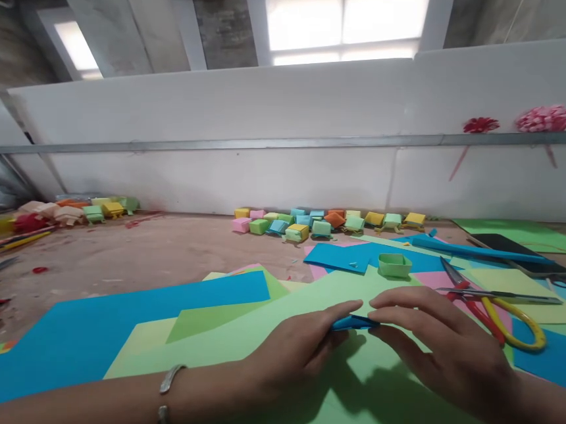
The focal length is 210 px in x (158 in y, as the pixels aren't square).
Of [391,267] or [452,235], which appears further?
[452,235]

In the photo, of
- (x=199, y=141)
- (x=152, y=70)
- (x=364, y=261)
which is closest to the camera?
(x=364, y=261)

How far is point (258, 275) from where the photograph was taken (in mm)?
380

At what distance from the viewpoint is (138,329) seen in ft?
0.943

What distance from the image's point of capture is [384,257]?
0.359 metres

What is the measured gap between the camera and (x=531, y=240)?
0.412 meters

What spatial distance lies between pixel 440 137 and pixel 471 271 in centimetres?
38.1

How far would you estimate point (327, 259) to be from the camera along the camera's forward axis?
403 mm

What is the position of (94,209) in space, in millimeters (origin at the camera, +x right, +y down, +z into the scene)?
(-578, -6, 707)

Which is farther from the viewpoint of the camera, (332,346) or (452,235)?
(452,235)

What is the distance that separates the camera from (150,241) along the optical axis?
0.558 m

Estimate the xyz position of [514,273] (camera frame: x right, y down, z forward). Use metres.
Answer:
(0.400, 0.142, 0.321)

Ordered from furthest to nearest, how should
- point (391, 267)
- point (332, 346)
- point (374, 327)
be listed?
point (391, 267) → point (332, 346) → point (374, 327)

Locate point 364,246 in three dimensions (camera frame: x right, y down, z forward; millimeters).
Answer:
(183, 103, 446)

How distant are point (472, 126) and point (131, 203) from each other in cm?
103.8

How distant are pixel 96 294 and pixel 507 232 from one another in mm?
866

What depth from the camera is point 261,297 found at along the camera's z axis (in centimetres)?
31.8

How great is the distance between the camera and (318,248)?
1.482 ft

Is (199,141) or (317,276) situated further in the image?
(199,141)

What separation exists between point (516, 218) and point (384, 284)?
0.536m

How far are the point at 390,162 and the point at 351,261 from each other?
1.230 ft

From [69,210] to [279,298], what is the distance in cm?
78.7

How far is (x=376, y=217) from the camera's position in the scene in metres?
0.530
